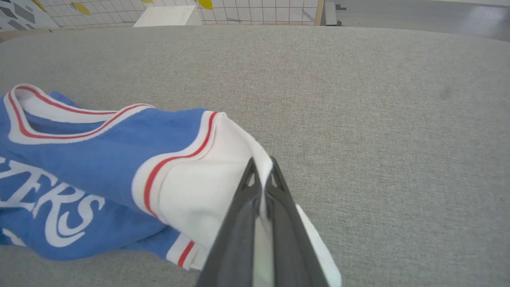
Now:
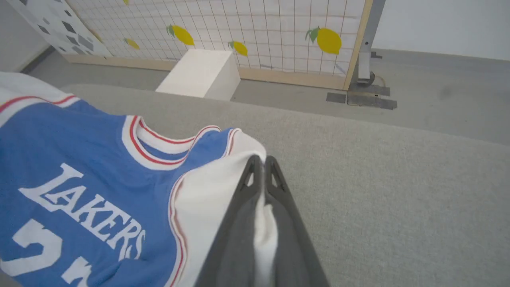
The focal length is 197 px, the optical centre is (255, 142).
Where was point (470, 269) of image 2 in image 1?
[454, 111]
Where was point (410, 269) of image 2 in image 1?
[402, 116]
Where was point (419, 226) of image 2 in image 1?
[403, 86]
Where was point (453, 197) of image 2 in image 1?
[428, 64]
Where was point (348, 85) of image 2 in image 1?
hidden
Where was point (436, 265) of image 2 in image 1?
[423, 111]
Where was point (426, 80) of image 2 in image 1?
[386, 26]
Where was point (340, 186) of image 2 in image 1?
[327, 66]
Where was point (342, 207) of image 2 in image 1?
[332, 81]
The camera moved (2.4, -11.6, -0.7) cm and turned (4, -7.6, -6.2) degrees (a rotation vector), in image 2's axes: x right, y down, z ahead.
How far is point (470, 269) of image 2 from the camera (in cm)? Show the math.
Same point in image 1: (454, 111)
Lens distortion: too large to triangulate
Estimated depth ~ 17.2 cm
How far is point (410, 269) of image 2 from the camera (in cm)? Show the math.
Same point in image 1: (402, 116)
Lens distortion: too large to triangulate
Estimated depth ~ 18.0 cm
